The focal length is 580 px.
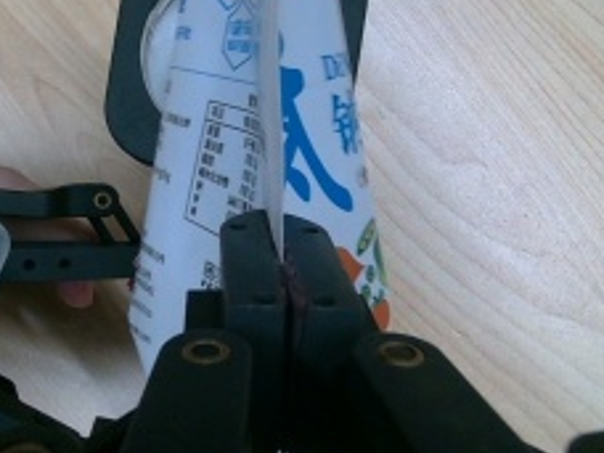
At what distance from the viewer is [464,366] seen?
0.263 meters

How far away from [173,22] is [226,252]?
0.103 metres

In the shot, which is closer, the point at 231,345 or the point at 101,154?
the point at 231,345

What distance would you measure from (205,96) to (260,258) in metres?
0.051

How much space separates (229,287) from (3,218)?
0.109 m

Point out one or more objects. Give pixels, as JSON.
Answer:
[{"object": "printed pouch", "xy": [284, 123]}]

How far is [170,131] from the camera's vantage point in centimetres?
13.4

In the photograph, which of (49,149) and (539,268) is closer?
(49,149)

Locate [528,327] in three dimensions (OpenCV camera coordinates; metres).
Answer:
(0.098, 0.044, 0.266)

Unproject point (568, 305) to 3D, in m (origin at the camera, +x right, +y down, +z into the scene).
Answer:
(0.115, 0.035, 0.269)

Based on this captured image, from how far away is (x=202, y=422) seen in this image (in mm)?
59

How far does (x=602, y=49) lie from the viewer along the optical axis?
0.272 metres

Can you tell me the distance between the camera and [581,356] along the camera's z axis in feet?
0.883

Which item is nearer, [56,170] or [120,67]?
[120,67]

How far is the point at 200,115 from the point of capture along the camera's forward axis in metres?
0.128

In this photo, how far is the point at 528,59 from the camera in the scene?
268mm

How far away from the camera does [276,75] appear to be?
0.331 ft

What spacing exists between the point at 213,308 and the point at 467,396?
40mm
